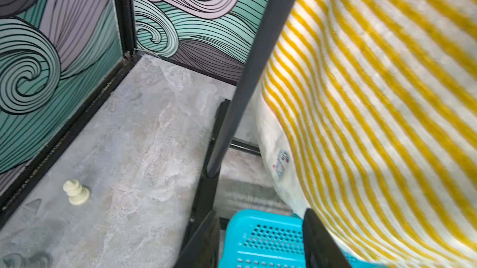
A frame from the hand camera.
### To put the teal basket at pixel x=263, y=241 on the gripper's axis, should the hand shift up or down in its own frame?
Down.

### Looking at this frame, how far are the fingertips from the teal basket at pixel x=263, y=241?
30.7 cm.

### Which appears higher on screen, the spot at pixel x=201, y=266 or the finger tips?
The finger tips.

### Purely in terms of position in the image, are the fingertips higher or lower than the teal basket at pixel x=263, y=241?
Higher.

